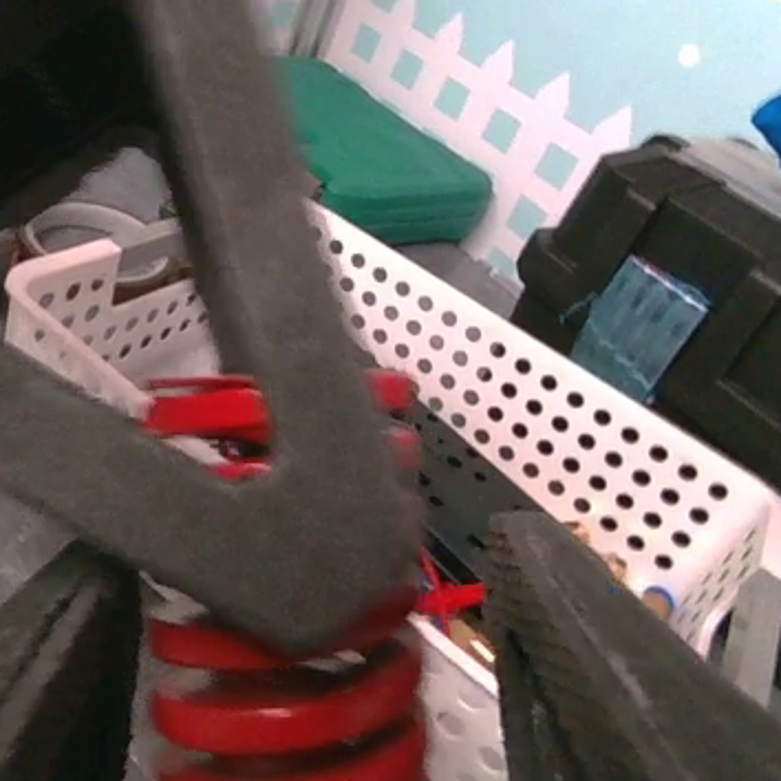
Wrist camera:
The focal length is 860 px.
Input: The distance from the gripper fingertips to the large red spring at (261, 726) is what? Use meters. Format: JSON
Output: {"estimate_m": 0.018}
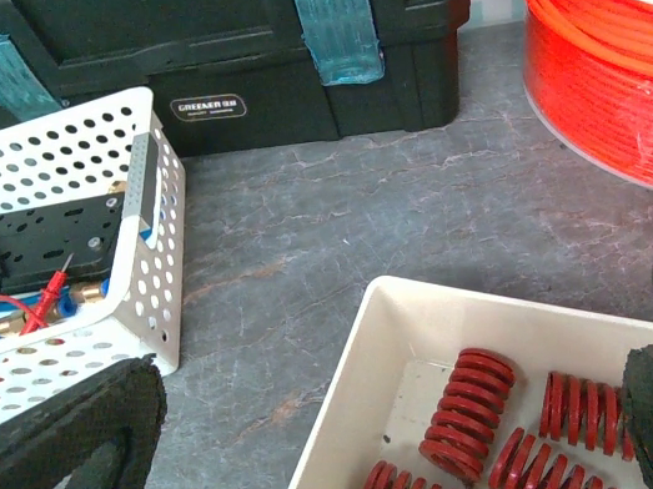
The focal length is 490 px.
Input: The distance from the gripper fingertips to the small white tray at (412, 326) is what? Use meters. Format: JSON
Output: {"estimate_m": 0.146}
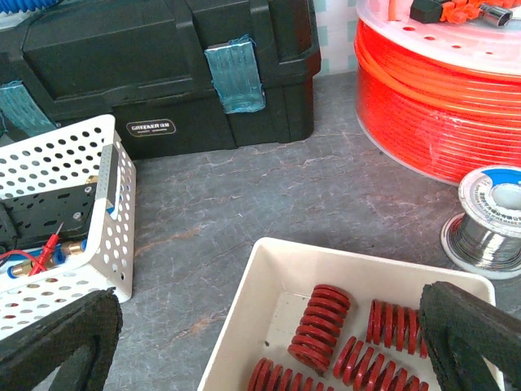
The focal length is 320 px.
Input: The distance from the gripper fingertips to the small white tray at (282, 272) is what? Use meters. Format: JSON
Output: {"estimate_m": 0.151}
